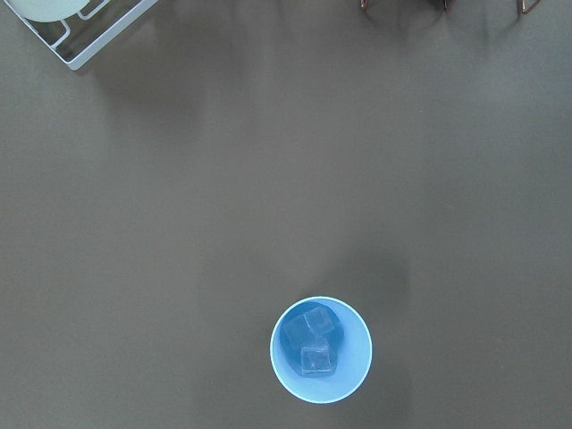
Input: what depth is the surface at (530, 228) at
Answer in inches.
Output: 16.3 in.
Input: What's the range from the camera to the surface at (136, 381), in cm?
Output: 37.6 cm.
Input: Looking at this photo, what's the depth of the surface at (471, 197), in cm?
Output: 41.6 cm.
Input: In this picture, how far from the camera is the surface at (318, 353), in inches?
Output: 13.9 in.
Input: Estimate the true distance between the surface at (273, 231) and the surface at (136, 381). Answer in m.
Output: 0.184 m.
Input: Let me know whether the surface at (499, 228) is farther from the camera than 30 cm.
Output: Yes.
